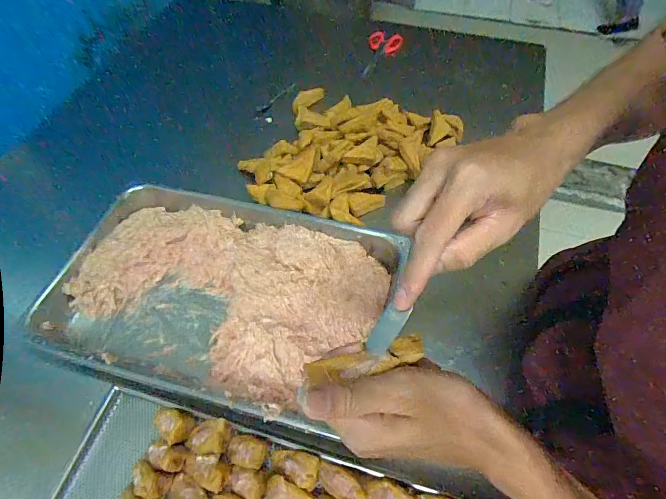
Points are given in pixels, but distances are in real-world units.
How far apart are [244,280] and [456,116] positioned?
59.6cm

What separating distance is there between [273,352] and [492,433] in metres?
0.37

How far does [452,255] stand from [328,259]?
0.38 metres

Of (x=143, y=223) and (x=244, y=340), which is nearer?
(x=244, y=340)

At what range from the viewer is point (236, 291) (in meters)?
0.60

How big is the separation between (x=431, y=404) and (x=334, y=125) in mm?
668

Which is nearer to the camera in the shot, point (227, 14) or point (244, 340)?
point (244, 340)

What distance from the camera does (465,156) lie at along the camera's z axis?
0.24 meters

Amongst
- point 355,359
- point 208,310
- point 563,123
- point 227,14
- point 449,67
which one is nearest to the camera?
point 355,359

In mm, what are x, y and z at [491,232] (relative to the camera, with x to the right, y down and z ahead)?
(108, -11, 257)

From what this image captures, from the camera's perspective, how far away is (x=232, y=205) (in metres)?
0.70

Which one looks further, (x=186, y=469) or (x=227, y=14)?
(x=227, y=14)

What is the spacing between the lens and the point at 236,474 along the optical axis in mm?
467

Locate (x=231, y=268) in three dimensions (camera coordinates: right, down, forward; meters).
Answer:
(-0.172, 0.032, 0.635)

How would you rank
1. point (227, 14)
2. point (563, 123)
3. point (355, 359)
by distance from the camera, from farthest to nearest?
point (227, 14) > point (563, 123) > point (355, 359)

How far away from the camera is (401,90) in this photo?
1.09 meters

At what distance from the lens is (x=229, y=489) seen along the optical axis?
0.48m

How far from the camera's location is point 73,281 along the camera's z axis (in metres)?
0.61

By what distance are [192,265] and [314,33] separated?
560 millimetres

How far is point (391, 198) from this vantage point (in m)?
0.75

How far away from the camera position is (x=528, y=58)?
40.66 inches

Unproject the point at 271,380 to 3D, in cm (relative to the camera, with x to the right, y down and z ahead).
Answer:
(-8.8, 18.7, 53.4)

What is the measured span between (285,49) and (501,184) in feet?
2.46
